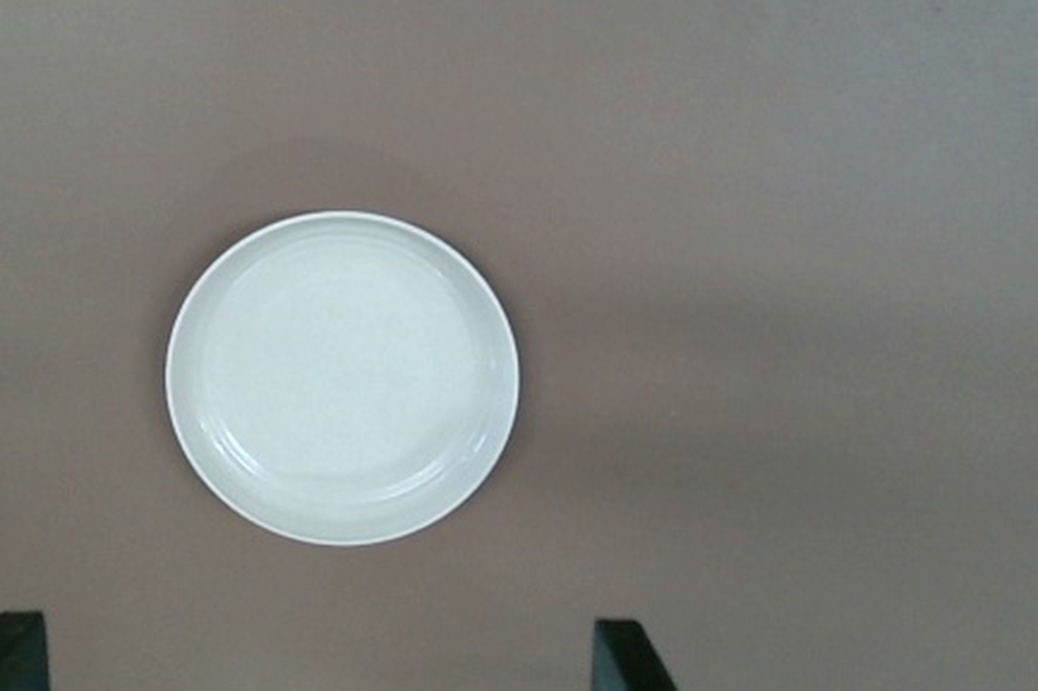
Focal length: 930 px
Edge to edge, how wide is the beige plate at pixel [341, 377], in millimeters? It's about 199 millimeters across.
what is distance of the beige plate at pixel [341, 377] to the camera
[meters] It's about 0.542 meters away.
